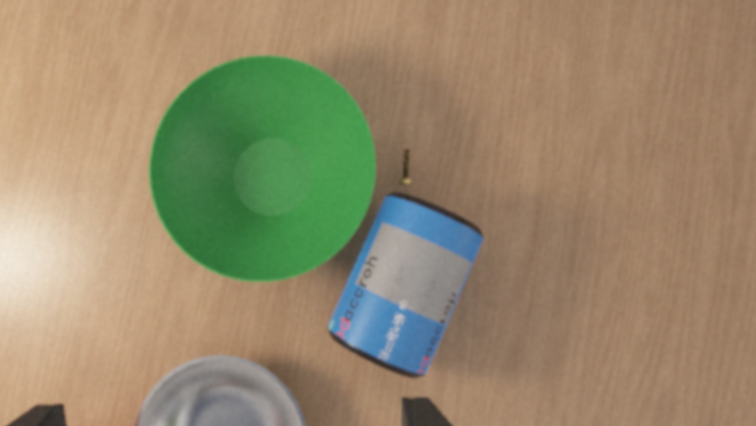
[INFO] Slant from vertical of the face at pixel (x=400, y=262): 73°
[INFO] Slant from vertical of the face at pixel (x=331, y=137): 44°
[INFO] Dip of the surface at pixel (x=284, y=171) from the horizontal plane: 0°
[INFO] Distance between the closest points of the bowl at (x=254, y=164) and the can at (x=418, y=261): 1.2 centimeters
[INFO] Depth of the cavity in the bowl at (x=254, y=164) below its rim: 5.5 centimeters
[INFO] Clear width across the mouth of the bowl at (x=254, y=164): 15.7 centimeters
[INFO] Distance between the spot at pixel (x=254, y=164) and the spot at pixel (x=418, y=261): 16.0 centimeters
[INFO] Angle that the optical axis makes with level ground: 86°
